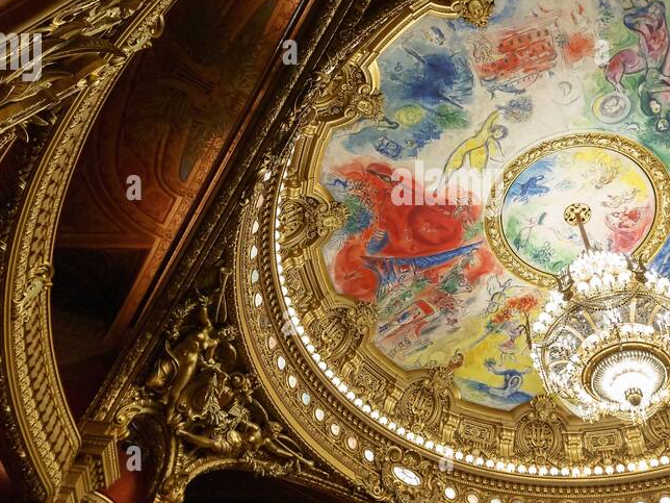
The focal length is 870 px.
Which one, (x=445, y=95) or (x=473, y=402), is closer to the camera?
(x=445, y=95)

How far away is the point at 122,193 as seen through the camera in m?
8.31

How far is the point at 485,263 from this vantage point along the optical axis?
37.0ft

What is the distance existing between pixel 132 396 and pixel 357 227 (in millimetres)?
3526

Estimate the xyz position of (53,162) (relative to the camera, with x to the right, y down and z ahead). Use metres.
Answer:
(-1.88, -0.60, 6.17)

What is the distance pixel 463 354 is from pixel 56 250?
5547 millimetres

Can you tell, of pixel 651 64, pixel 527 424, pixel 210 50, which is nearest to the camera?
pixel 210 50

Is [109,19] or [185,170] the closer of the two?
[109,19]

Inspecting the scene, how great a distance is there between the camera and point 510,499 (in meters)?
11.2

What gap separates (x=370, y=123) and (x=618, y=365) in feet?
12.9

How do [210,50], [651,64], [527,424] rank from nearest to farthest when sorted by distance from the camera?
[210,50], [651,64], [527,424]

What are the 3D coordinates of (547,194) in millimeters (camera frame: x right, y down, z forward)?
(2684, -722, 10716)

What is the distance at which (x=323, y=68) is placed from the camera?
7.76 metres

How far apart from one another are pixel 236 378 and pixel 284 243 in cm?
167

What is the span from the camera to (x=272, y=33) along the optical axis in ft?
24.8

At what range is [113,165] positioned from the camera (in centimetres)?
818

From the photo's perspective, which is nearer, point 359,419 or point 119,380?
point 119,380

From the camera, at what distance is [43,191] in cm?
625

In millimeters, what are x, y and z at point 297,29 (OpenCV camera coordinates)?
(-308, -1878, 7437)

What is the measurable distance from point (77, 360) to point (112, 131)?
2.26m

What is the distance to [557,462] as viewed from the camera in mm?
11490

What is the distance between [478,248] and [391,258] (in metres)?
1.13

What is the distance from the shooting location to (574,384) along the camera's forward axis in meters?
8.78
